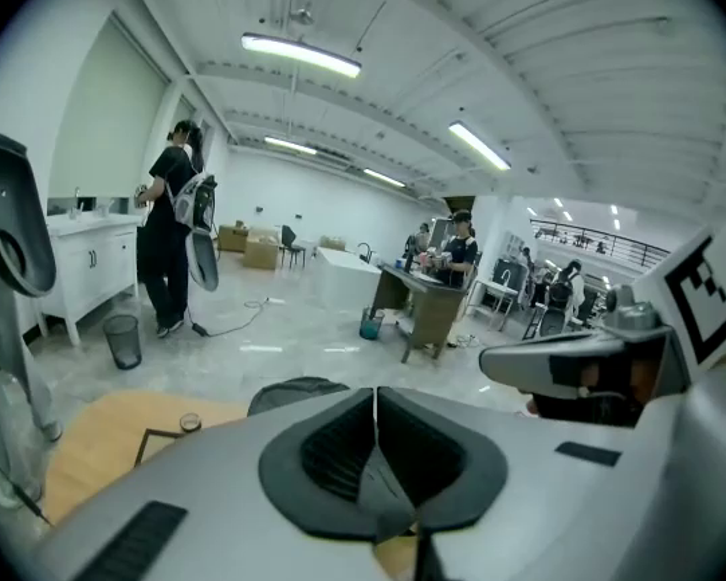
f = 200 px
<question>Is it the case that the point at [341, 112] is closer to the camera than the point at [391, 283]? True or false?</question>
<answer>False.</answer>
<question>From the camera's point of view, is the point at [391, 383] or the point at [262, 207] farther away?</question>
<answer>The point at [262, 207].</answer>
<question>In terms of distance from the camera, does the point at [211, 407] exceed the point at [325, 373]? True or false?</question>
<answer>False.</answer>
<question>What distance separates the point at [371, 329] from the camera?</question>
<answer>1.90 m.</answer>
